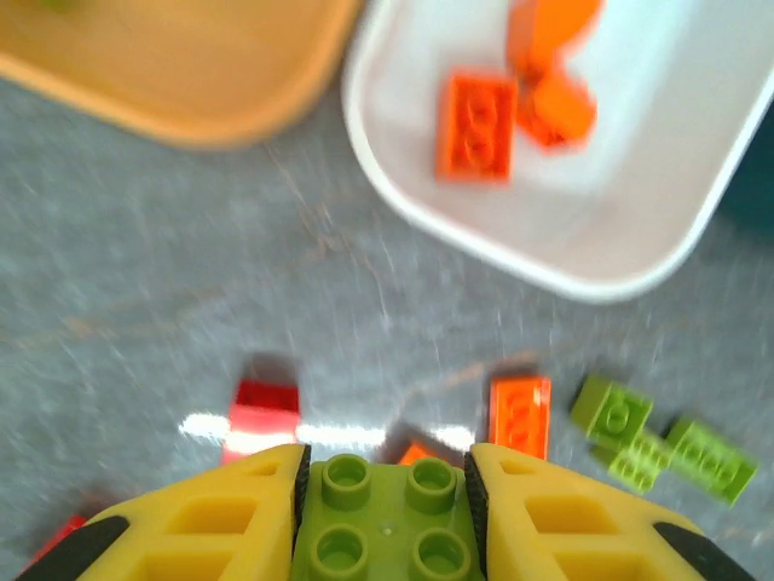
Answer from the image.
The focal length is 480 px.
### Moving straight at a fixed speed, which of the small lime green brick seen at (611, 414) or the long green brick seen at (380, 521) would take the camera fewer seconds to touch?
the long green brick

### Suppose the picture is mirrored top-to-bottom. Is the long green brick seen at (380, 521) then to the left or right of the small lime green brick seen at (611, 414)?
left

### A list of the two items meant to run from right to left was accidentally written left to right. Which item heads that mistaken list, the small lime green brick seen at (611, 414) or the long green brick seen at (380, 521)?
the long green brick

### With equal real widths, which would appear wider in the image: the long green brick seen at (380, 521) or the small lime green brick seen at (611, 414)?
the long green brick

